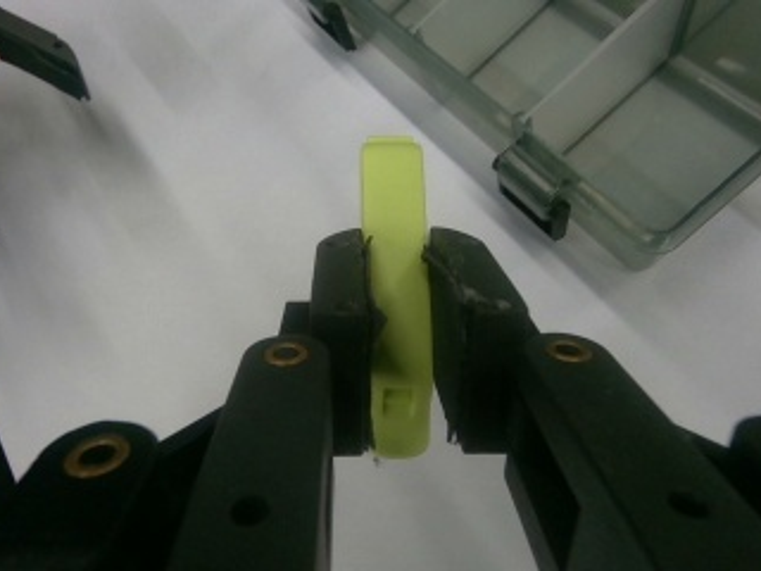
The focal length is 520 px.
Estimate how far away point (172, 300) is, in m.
0.221
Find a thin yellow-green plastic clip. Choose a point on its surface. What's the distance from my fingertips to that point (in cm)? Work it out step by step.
Where the fingertips would meet: pixel (399, 315), depth ~ 11.2 cm
Thin yellow-green plastic clip: pixel (391, 153), depth ~ 9.3 cm
Ahead = object depth - fingertip depth = 9.3 - 11.2 = -1.9 cm
Right of the fingertips ~ -0.3 cm
Down from the fingertips ~ -3.0 cm
Total distance = sqrt(ahead**2 + right**2 + down**2) = sqrt((-1.9)**2 + (-0.3)**2 + (-3.0)**2) = 3.6 cm
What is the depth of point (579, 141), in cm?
17.7
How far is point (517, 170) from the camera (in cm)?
15.0
